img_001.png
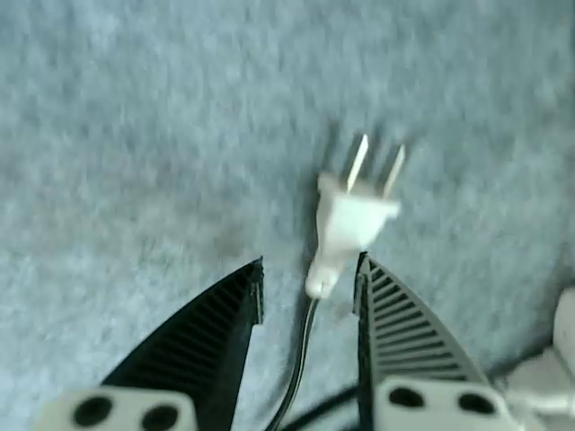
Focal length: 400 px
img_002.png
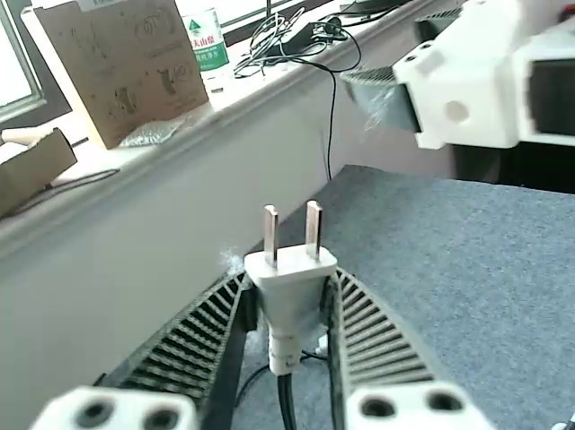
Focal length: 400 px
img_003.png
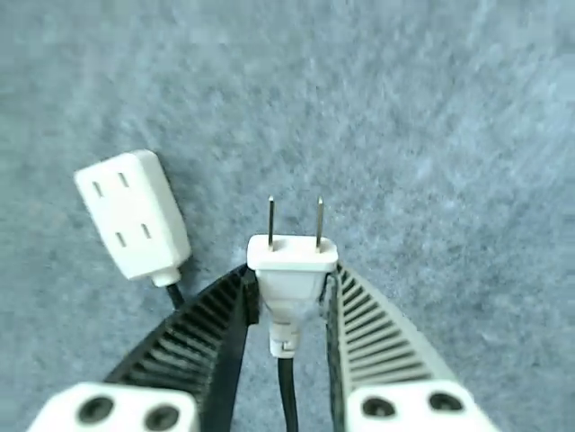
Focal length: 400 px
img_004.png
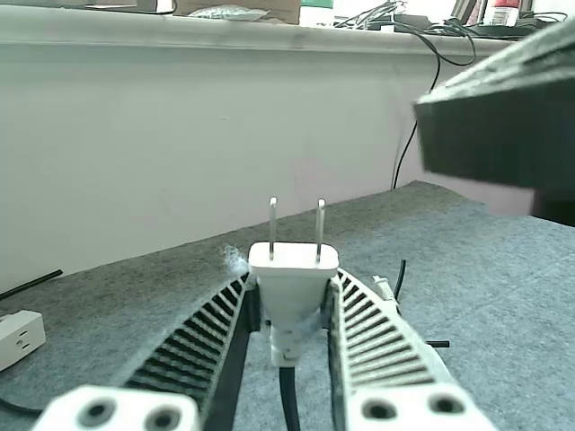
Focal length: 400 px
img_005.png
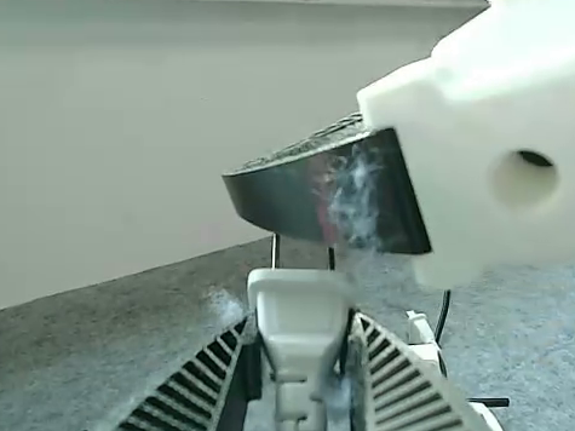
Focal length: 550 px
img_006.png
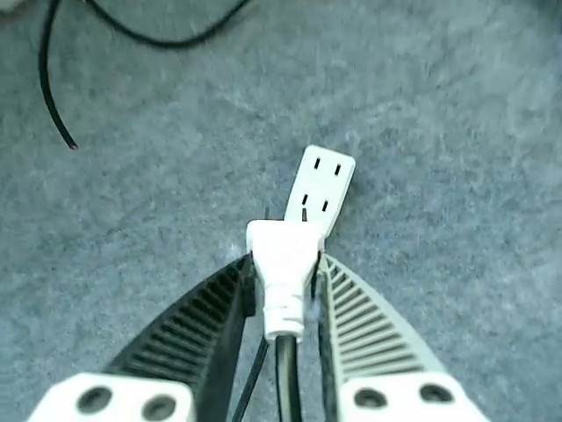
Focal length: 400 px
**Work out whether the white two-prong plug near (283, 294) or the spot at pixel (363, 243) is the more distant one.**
spot at pixel (363, 243)

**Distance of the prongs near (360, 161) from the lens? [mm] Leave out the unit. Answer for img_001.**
121

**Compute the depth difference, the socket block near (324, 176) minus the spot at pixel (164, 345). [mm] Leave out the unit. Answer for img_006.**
132

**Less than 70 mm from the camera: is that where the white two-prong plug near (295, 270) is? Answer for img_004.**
No

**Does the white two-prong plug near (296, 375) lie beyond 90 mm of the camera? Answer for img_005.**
Yes

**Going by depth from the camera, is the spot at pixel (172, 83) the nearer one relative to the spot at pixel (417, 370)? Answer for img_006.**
No

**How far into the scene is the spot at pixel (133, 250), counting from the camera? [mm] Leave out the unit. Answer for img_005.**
508

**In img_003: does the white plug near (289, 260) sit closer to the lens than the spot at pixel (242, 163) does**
Yes

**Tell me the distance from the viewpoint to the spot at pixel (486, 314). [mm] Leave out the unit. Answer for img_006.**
233

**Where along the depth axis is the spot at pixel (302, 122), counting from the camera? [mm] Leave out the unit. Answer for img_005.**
563

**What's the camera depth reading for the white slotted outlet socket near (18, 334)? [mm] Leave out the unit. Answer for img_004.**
321

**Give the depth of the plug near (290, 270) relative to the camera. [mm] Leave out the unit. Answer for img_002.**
121

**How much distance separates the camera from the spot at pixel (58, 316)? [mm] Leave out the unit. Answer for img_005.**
448

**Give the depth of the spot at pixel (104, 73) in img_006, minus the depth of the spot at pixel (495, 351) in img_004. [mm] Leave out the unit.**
-85

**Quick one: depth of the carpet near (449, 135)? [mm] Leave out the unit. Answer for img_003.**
162

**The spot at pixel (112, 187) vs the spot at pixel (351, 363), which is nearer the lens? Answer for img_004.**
spot at pixel (351, 363)

